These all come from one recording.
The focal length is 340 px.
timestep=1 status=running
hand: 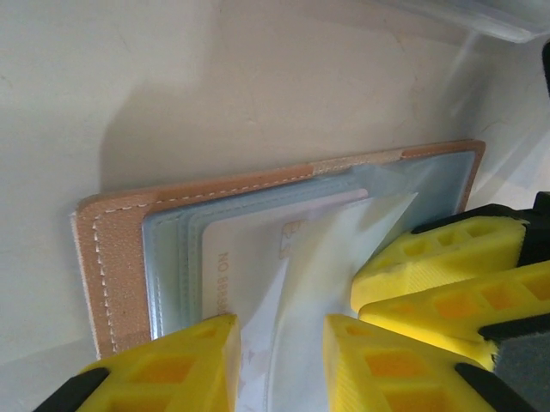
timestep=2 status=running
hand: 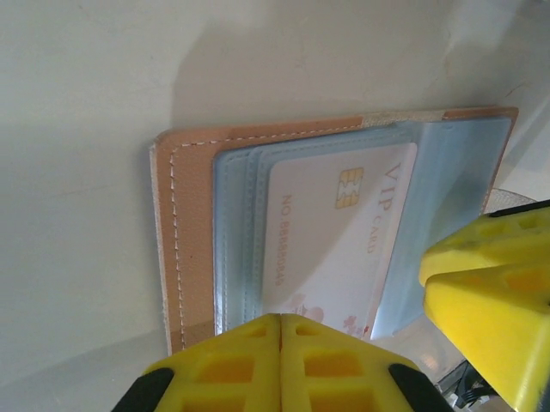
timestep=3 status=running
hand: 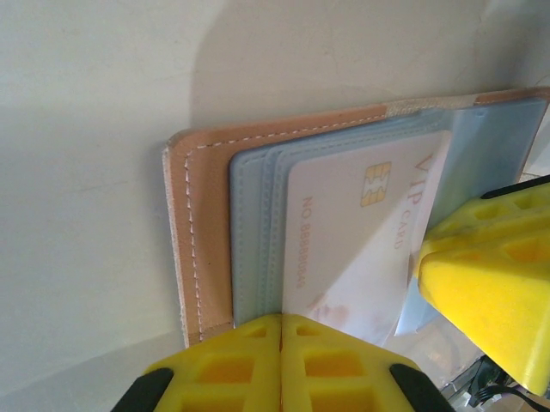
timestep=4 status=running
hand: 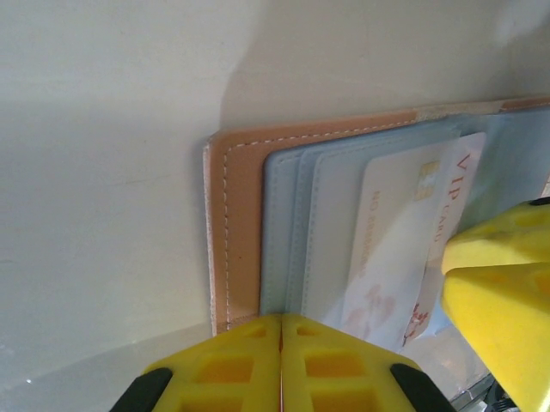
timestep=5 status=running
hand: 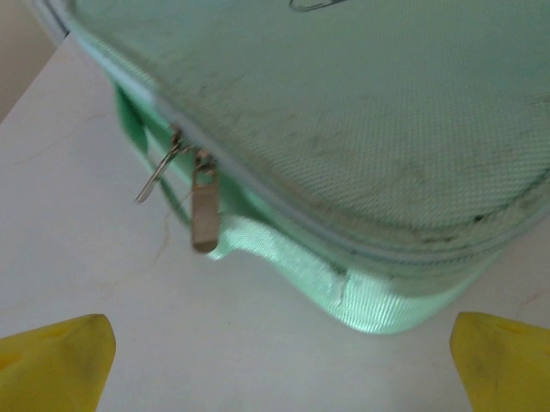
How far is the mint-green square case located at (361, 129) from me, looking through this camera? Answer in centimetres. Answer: Estimated at 10 centimeters.
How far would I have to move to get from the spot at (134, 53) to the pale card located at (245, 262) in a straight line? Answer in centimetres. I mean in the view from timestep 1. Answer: Straight line: 5 centimeters.
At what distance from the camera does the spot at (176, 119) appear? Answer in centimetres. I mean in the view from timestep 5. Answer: 12 centimeters, roughly.
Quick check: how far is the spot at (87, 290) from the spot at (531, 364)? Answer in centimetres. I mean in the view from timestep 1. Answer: Approximately 11 centimeters.
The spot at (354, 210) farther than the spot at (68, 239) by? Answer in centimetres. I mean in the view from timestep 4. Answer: My estimate is 3 centimeters.
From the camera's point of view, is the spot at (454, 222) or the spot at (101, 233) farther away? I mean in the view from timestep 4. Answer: Probably the spot at (454, 222).
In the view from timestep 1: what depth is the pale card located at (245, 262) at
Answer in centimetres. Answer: Around 9 centimeters.
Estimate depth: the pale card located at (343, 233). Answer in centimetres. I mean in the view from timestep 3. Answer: I'd say 9 centimeters.
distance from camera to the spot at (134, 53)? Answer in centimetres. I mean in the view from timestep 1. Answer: I'd estimate 6 centimeters.
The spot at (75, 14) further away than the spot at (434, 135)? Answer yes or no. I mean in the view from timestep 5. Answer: yes
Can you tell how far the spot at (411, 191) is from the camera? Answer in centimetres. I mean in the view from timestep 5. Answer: Around 9 centimeters.
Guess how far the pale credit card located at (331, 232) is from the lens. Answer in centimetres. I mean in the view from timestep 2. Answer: The depth is 10 centimeters.
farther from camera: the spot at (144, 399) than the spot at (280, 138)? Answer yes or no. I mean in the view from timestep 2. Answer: no
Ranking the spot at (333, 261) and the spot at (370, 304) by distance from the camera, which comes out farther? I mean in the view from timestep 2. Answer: I think the spot at (370, 304).
